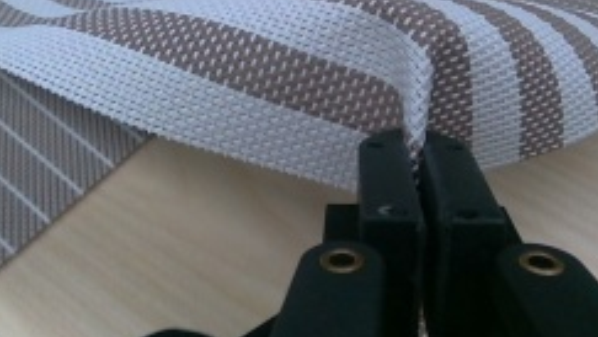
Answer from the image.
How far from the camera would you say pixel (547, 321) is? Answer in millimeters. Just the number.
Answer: 56
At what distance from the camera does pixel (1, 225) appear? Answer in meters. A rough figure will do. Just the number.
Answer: 0.18
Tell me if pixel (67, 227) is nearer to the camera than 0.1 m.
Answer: Nope
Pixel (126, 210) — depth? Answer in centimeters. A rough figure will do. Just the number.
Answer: 18
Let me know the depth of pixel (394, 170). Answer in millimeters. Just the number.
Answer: 84
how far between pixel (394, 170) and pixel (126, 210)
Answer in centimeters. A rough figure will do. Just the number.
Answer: 12
